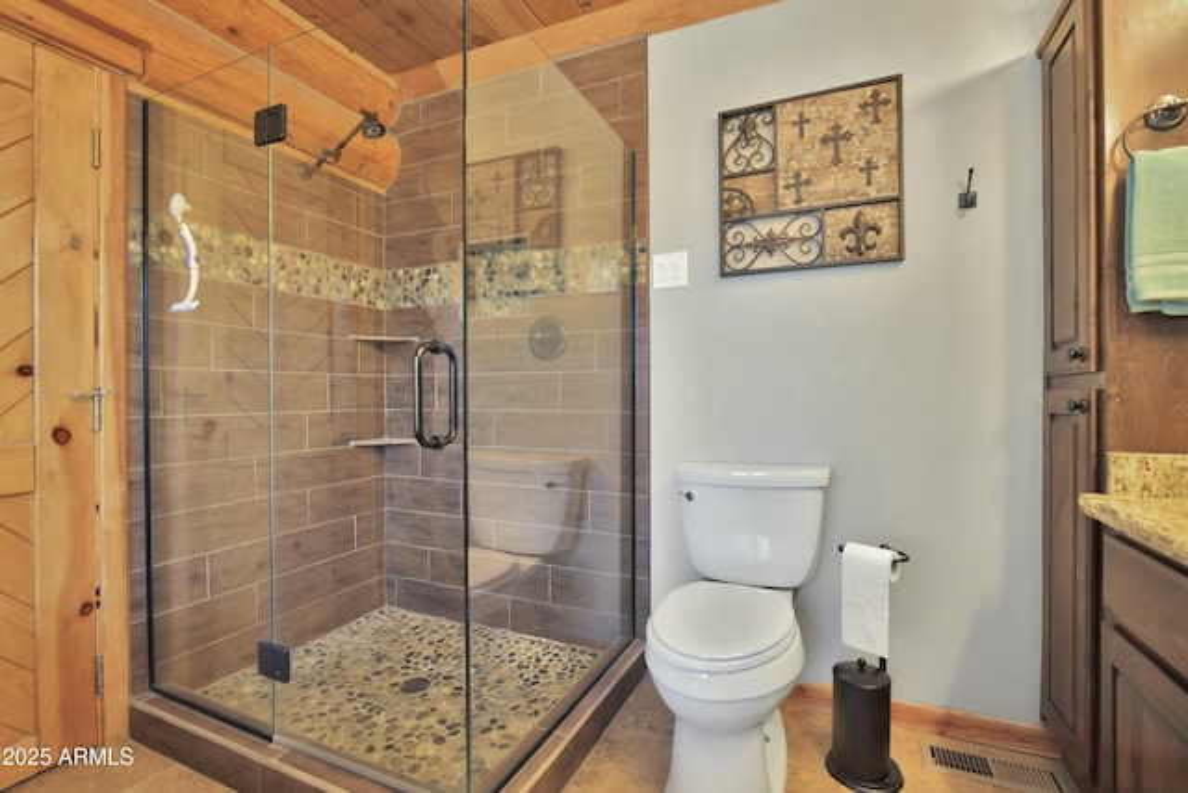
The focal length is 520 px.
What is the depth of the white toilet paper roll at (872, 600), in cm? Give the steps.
Edges: (871, 545), (860, 652)
True span ≈ 29.3 cm
Span in the image = √((871 − 860)² + (652 − 545)²) = 108 px
Depth = focal length × true span ÷ span in the image = 520 × 29.3 ÷ 108 = 141.1 cm
